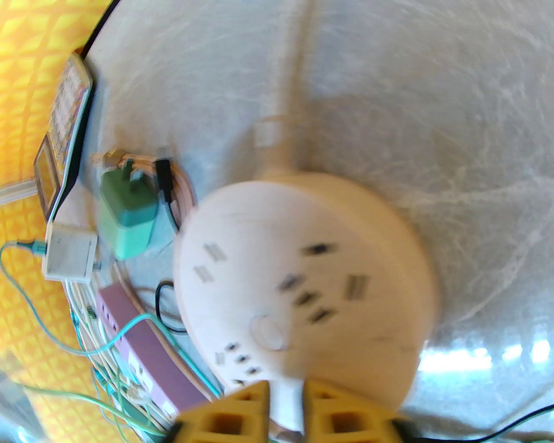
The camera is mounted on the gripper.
To face the teal charger head-on, the hand should translate 9 cm left and 3 cm up.
The axial distance from the jaws to the teal charger is 9 cm.
The left-right offset of the white adapter at x=68, y=260 with respect to the end effector is 21 cm left.
The remaining forward travel before the fingers are even with the white adapter at x=68, y=260 is 13 cm.
